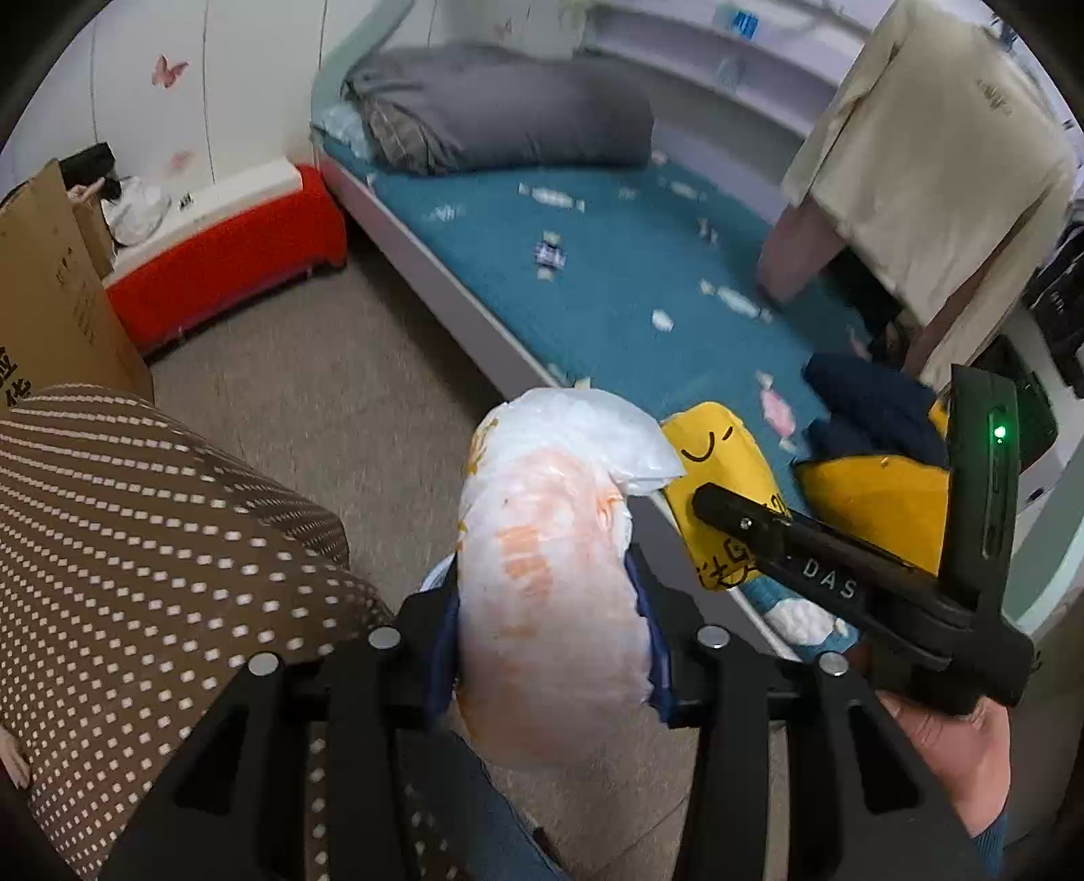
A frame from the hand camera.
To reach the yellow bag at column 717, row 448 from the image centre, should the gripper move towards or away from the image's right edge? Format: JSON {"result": "towards"}
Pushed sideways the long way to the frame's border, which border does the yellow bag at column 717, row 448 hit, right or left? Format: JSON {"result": "left"}
